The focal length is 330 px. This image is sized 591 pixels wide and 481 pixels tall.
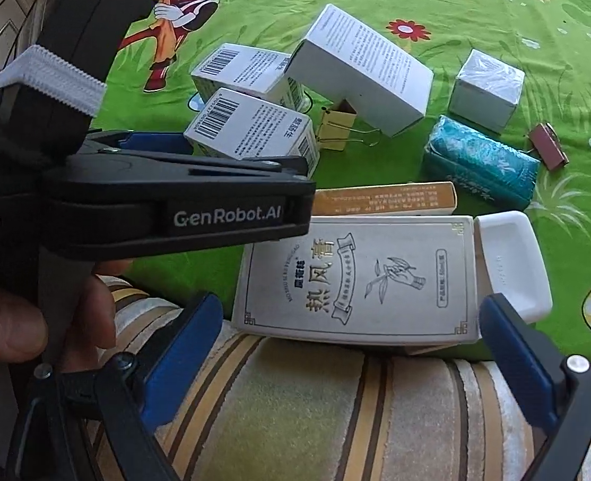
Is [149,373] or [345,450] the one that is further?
[345,450]

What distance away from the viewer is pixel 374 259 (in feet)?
0.404

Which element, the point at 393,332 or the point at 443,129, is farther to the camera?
the point at 443,129

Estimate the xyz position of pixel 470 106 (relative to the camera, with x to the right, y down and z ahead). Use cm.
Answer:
(11.4, -8.8, 18.0)

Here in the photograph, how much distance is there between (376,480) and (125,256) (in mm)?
109

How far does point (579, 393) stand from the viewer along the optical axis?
0.158 feet

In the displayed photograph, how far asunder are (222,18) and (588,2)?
0.503 metres

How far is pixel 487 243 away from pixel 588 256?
3.57 inches

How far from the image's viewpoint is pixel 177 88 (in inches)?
9.92

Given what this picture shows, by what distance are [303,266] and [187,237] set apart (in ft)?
0.190

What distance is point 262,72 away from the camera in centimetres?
18.6

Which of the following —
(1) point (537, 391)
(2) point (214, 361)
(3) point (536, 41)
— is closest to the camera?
(1) point (537, 391)

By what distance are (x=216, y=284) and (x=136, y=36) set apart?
0.284 m

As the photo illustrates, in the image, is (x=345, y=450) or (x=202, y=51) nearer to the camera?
(x=345, y=450)

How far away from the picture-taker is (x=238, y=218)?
9.3cm

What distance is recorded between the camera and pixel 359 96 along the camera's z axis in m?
0.174

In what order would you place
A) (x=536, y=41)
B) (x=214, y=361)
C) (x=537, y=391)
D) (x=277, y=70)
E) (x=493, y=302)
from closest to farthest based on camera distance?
(x=537, y=391)
(x=493, y=302)
(x=214, y=361)
(x=277, y=70)
(x=536, y=41)

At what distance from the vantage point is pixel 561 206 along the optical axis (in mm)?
161

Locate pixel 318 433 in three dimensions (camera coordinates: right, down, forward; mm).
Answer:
(5, 76, 112)

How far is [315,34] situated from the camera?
0.491ft

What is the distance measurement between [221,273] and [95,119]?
0.624 feet

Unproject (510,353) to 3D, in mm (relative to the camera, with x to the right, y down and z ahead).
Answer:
(61, 36, 78)

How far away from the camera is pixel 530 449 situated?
89 millimetres
